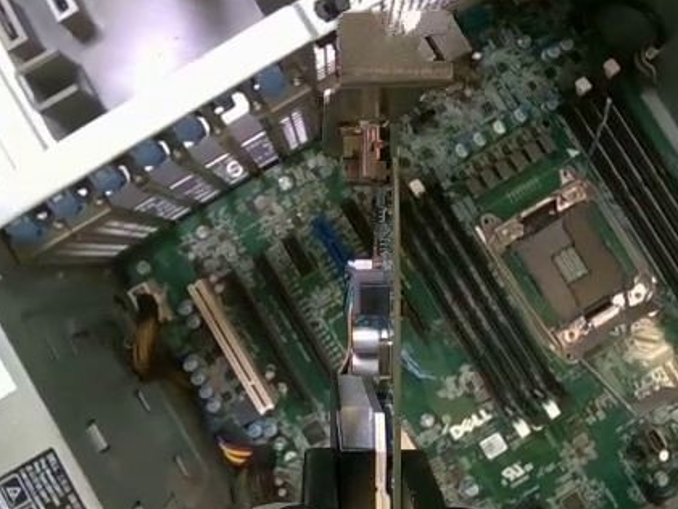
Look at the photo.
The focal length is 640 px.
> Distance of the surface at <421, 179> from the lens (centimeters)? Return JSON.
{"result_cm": 37.9}
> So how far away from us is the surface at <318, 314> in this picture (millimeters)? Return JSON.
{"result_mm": 382}
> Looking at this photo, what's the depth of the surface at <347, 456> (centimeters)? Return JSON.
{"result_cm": 12.5}
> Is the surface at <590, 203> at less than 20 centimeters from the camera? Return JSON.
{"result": false}
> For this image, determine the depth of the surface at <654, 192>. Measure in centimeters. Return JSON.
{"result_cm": 38.0}
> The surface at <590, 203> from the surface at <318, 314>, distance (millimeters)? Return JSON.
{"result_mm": 176}
